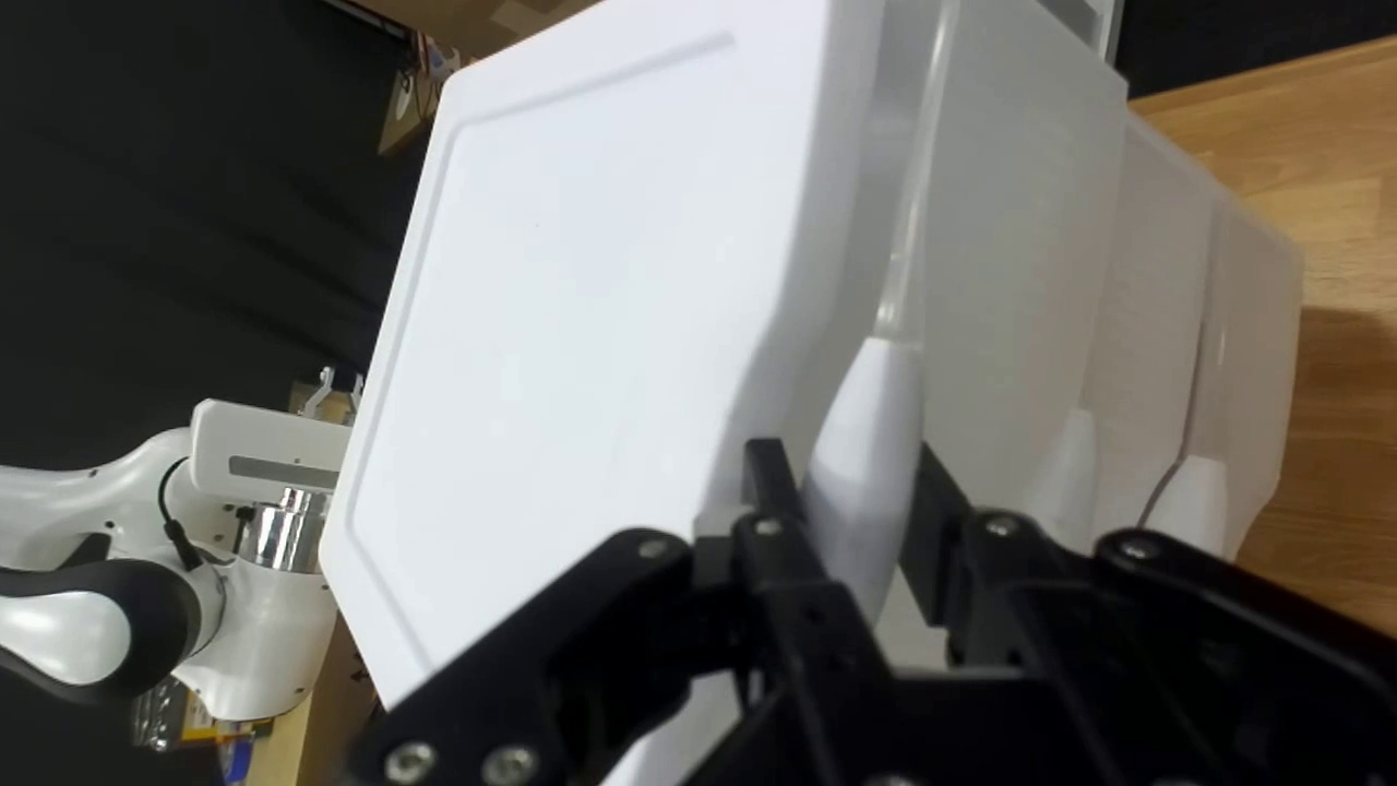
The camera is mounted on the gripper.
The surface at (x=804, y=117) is 12 inches above the floor.
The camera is 17 inches above the floor.
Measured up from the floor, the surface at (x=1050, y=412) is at 8 inches.
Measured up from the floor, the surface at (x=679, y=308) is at 12 inches.
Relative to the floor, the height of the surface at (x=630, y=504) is 12 inches.
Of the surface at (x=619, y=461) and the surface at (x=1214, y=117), the surface at (x=1214, y=117) is lower.
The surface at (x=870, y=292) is 11 inches above the floor.
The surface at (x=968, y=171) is 11 inches above the floor.
